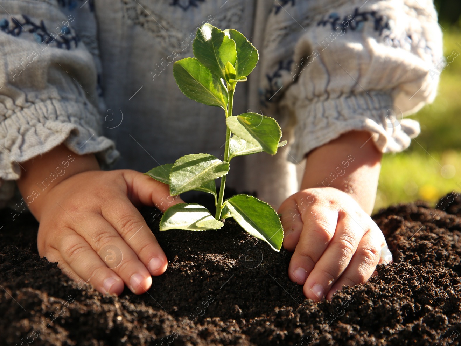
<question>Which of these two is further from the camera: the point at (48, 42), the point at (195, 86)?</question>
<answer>The point at (48, 42).</answer>
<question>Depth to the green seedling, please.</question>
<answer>36.9 cm.</answer>
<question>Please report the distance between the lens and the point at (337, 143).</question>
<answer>47.1 cm.</answer>
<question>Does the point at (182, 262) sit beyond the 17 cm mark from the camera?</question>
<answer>Yes.</answer>
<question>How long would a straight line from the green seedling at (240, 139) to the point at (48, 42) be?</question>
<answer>19.3 cm.</answer>
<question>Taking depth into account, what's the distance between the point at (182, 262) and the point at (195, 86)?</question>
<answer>11.6 cm.</answer>
